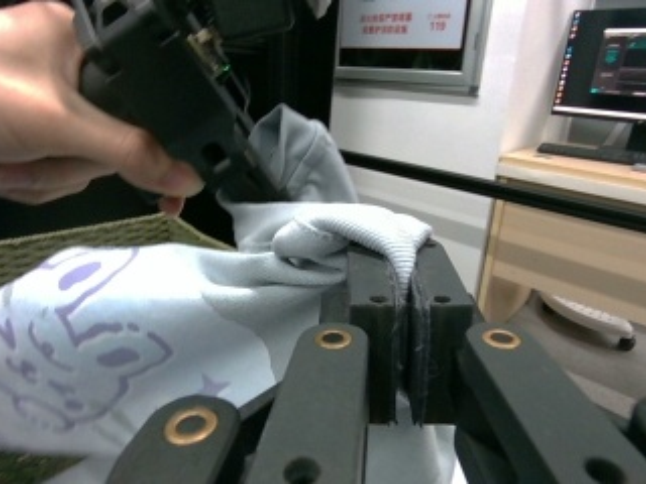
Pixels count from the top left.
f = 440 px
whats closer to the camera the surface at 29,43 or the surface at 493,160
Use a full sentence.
From the camera's viewpoint, the closer of the surface at 29,43 and the surface at 493,160 is the surface at 29,43.

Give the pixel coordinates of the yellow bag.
I don't see a yellow bag.

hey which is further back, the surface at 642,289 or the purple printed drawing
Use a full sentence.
Between the surface at 642,289 and the purple printed drawing, the one lying at greater depth is the surface at 642,289.

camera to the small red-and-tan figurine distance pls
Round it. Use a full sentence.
I can't answer that: there isn't a small red-and-tan figurine in the photo.

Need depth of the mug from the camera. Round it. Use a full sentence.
I can't find the mug in this picture.

